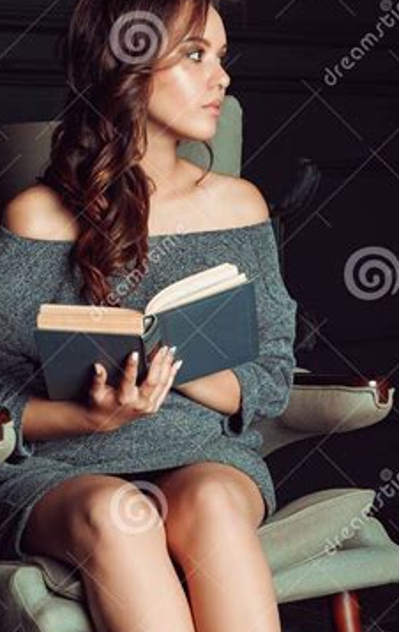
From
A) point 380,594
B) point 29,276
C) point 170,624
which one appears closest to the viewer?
point 170,624

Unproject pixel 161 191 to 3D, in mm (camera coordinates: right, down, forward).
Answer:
(-53, -174, 2358)

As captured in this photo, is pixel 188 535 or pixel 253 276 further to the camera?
pixel 253 276

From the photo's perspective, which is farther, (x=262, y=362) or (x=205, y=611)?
(x=262, y=362)

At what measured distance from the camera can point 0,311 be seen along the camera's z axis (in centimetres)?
228

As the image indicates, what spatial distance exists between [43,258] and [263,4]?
5.48ft

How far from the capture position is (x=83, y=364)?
2.02 m

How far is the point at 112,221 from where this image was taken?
2272 millimetres

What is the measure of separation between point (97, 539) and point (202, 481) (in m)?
0.15

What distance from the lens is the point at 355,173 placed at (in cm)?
401

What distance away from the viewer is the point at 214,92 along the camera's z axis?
2297 millimetres

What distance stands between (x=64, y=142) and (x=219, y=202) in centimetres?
24

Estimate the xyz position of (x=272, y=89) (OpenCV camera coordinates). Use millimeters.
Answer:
(167, -514, 3822)

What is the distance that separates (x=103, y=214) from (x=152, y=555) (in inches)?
21.1

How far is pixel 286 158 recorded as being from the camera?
3873 mm

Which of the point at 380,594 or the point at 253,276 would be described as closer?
the point at 253,276

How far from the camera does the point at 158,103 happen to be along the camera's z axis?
229 cm

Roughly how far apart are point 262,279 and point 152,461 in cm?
35

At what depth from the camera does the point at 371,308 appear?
13.3 ft

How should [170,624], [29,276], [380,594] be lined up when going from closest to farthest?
[170,624] < [29,276] < [380,594]

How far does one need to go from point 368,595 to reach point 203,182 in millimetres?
1398

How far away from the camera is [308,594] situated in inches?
86.1

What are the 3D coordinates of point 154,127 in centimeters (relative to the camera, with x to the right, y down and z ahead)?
(-6, -26, 232)
